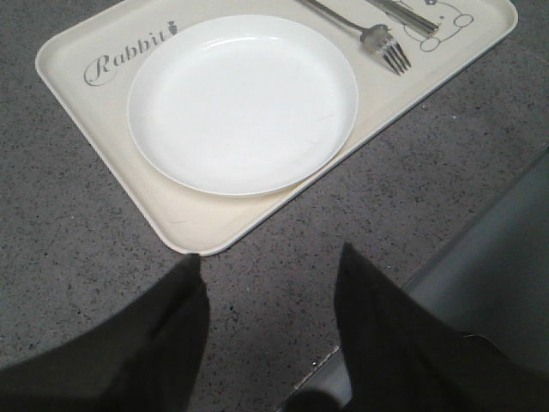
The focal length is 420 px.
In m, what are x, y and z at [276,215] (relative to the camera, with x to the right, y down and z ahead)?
(0.001, 0.021, 0.308)

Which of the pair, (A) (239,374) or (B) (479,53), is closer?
(A) (239,374)

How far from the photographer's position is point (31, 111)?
36.3 centimetres

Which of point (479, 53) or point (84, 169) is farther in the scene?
point (479, 53)

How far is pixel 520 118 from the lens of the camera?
1.120 ft

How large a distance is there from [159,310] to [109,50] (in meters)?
0.367

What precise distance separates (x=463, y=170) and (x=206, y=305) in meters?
0.266

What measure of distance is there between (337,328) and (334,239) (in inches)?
2.41

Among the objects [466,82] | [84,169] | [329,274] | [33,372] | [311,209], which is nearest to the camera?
[33,372]

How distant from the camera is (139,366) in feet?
0.228

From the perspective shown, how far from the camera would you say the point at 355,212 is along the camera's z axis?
1.008ft

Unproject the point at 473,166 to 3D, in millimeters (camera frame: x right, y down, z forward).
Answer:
(150, -15, 322)

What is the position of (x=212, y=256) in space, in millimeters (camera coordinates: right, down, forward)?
(-44, 48, 294)

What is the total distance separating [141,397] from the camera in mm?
71

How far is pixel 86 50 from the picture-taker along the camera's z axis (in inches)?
15.50

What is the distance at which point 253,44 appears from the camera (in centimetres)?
38.8

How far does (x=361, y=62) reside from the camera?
375mm

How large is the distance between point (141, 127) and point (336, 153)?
0.155 metres

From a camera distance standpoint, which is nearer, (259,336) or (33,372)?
(33,372)

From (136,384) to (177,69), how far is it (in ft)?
1.107

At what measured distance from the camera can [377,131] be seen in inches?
13.26

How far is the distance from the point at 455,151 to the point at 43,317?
0.318 m

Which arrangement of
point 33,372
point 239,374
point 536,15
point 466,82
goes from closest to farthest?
point 33,372 < point 239,374 < point 466,82 < point 536,15
